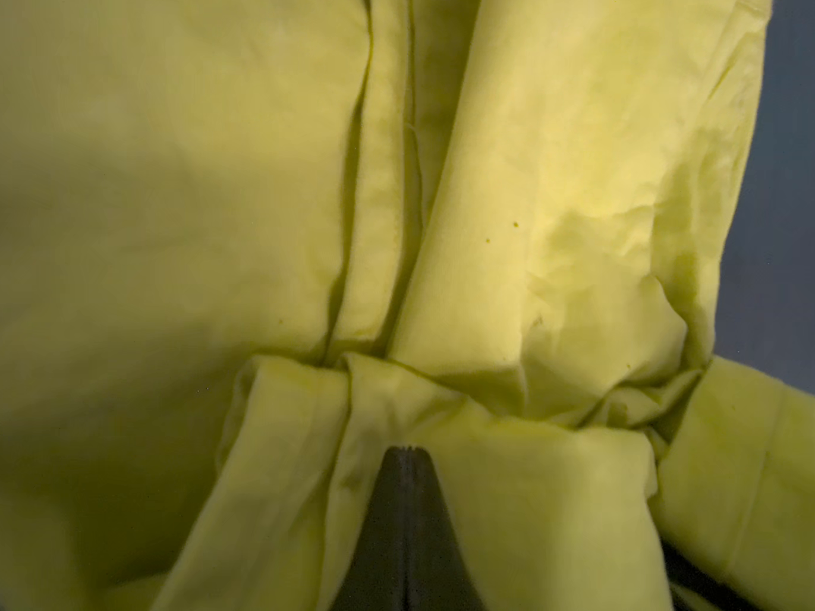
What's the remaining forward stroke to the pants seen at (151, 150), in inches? Approximately 0.8in.
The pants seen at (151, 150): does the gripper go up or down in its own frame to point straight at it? It's up in the gripper's frame.
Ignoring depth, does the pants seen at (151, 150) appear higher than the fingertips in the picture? Yes.
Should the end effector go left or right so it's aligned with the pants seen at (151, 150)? Hmm, left.
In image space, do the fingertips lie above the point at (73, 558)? Yes.
